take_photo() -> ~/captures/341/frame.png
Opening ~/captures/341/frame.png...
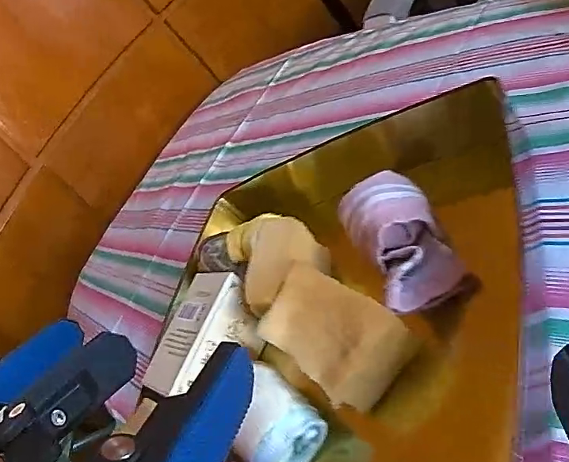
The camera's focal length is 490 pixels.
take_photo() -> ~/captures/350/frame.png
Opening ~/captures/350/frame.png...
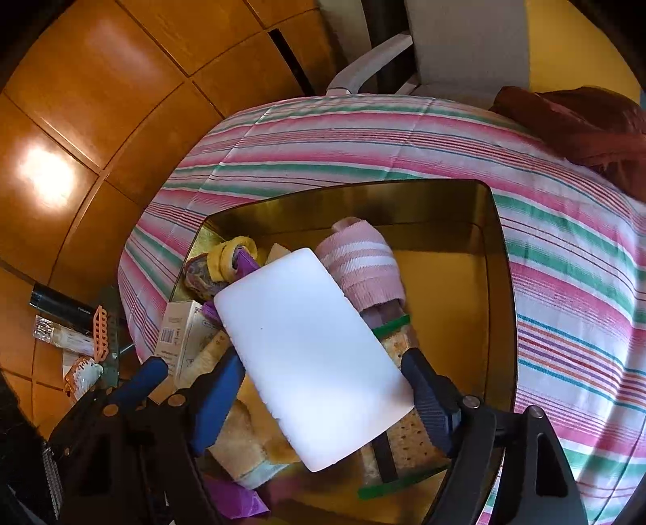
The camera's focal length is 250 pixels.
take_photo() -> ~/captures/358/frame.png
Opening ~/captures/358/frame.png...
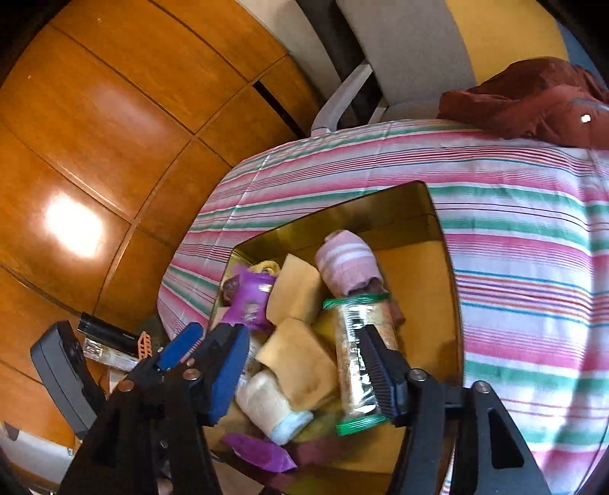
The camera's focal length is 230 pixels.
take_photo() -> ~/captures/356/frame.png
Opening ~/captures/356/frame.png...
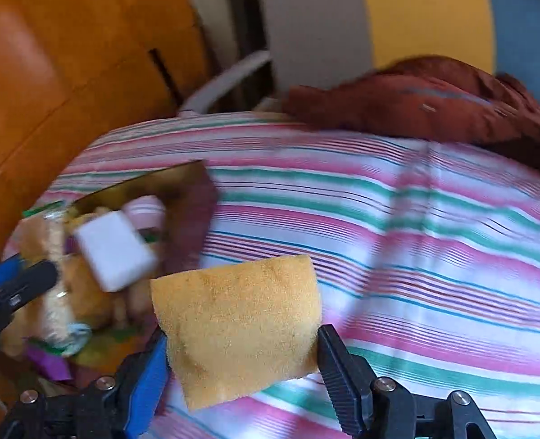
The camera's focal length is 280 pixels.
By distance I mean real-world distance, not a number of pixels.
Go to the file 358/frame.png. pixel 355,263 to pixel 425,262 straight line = 7 centimeters.
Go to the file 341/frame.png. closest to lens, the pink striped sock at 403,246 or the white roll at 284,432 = The white roll.
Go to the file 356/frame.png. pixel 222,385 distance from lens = 9 centimeters.
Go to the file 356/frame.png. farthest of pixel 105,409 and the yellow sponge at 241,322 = The yellow sponge at 241,322.
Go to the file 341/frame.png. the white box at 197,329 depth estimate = 32 centimeters.
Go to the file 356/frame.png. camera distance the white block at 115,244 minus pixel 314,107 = -11 centimeters.
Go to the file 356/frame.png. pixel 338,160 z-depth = 33 centimeters.
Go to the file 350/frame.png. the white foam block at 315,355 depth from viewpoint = 10 centimeters.
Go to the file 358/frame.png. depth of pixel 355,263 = 21 centimeters.
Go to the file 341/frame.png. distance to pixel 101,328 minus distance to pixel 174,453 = 50 centimeters.
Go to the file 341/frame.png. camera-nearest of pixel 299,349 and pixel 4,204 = Pixel 299,349.
